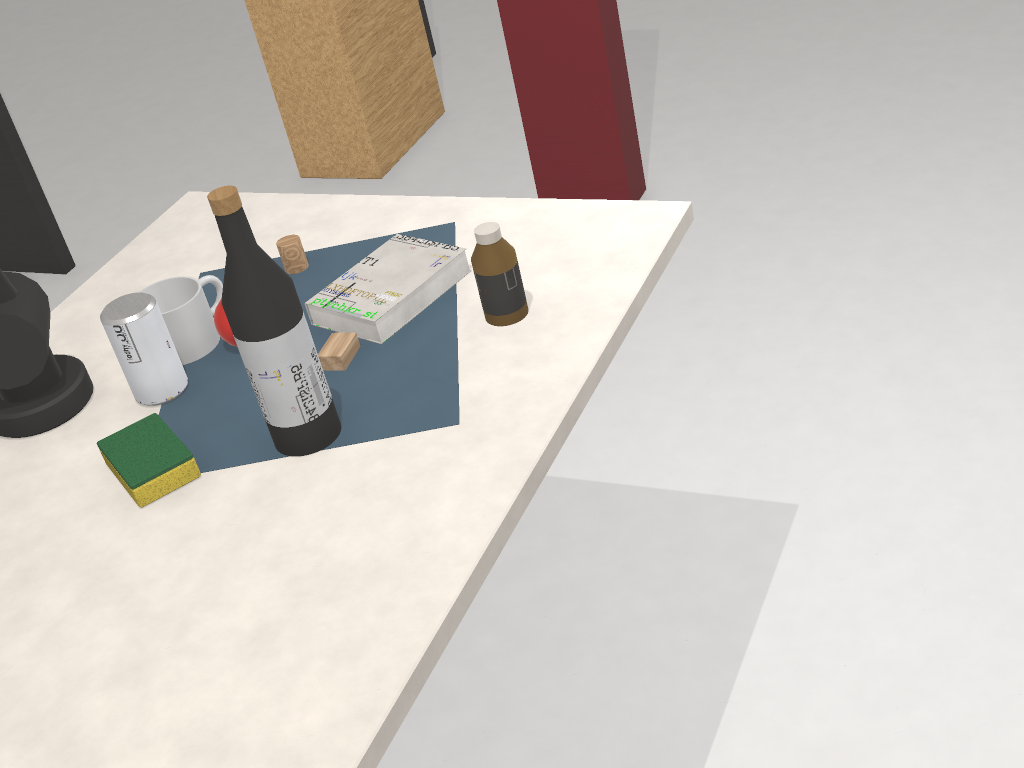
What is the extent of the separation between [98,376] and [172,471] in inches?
12.10

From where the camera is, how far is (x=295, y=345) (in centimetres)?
140.1

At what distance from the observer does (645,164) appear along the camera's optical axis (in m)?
3.790

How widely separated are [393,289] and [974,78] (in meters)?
2.704

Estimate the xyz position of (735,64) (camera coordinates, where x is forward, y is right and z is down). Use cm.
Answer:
(422.7, 69.4, -99.3)

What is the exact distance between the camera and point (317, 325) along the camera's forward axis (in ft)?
5.538

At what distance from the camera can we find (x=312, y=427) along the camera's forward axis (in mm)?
1451

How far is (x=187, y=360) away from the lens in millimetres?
1674

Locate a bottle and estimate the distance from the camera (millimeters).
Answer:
(498, 277), 1565 millimeters

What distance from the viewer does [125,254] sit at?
196.7cm

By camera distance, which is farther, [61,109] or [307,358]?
[61,109]

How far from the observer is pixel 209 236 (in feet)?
6.433

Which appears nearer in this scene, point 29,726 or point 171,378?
point 29,726

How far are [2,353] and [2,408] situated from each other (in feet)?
0.278

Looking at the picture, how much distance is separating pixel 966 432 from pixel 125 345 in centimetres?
168.0

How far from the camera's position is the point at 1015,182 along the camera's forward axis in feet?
10.884

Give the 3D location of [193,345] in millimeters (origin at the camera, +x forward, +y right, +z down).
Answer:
(1668, -390, -47)

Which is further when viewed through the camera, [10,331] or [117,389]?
[117,389]
